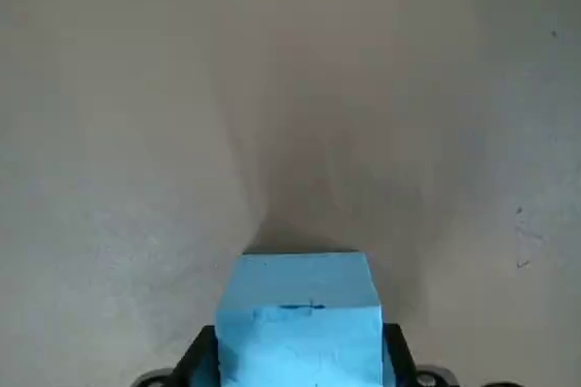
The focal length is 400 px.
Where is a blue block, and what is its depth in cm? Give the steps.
Position in the image: (299, 323)
Opposite edges: (218, 347), (380, 347)
Span in the image = 380 - 218 = 162 px
Real span: about 5.4 cm
Depth = focal length * real span / span in the image = 400 * 5.4 / 162 = 13.3 cm
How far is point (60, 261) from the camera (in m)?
0.188
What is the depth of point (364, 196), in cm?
18.7
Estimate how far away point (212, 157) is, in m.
0.182
